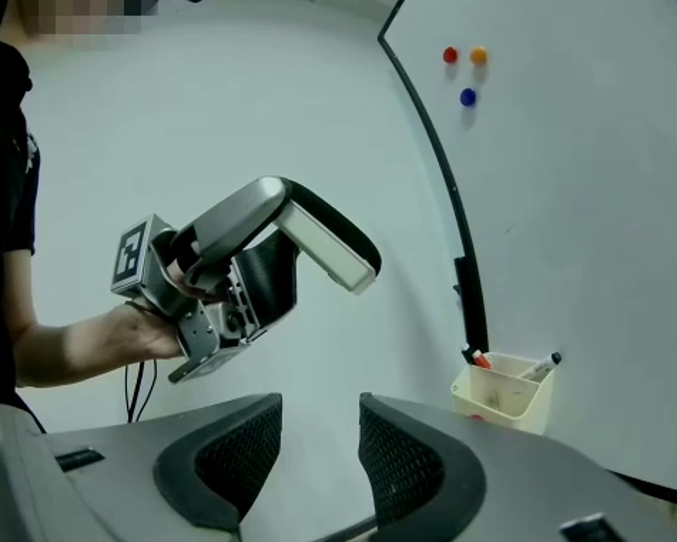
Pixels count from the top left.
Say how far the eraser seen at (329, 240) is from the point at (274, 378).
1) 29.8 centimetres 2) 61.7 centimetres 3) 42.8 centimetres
2
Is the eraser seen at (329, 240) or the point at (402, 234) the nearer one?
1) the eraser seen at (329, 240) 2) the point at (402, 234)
1
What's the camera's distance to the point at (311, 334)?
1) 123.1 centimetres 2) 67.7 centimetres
2
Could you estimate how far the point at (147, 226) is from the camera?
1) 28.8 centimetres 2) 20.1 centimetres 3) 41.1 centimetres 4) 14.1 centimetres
4
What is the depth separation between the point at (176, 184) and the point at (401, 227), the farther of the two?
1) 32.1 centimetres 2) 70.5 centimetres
1
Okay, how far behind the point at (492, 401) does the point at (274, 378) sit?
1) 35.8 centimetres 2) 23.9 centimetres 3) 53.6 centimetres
1
